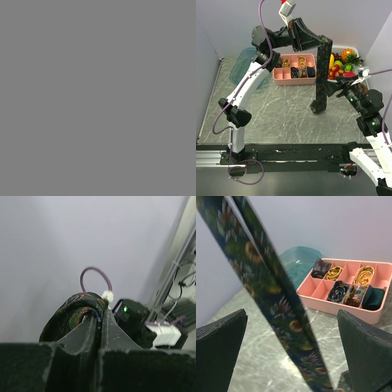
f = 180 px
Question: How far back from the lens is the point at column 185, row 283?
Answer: 32.9 inches

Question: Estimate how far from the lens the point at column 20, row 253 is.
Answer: 23.0 inches

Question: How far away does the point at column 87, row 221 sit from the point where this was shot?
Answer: 23.2 inches

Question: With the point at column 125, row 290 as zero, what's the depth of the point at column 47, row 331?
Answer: -24.2 inches

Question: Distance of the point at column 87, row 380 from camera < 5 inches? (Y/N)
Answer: Y

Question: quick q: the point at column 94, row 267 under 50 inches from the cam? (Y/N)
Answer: Y

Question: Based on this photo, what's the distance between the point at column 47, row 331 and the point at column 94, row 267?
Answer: 20.5 inches

